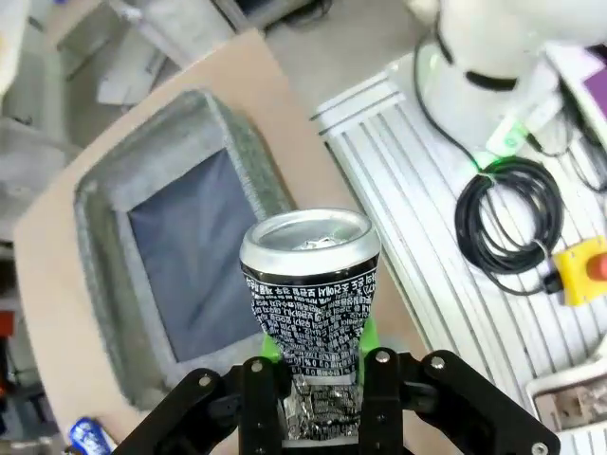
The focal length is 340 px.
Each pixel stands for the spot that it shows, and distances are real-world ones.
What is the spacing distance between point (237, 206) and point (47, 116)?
7.338ft

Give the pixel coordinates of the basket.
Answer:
(103, 284)

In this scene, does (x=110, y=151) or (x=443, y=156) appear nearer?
(x=110, y=151)

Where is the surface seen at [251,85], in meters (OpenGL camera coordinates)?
(-0.065, 0.181, -0.393)

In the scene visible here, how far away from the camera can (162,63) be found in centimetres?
159.1

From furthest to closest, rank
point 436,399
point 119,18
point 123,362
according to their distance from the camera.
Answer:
point 119,18
point 123,362
point 436,399

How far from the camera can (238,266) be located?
355 millimetres

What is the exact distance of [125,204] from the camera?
0.40 m

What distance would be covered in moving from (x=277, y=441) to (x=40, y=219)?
2.034 feet

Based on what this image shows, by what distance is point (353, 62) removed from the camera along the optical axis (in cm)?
128.0

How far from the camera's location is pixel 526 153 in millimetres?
392

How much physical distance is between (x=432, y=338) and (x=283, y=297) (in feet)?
1.27

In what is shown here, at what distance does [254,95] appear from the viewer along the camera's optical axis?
390 millimetres

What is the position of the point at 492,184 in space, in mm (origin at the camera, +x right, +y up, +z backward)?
(243, 63, -398)

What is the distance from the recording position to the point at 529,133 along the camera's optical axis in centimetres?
37.2

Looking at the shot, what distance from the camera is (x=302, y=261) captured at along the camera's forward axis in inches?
3.88

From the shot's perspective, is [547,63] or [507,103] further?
[547,63]

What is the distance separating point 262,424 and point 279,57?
5.040ft
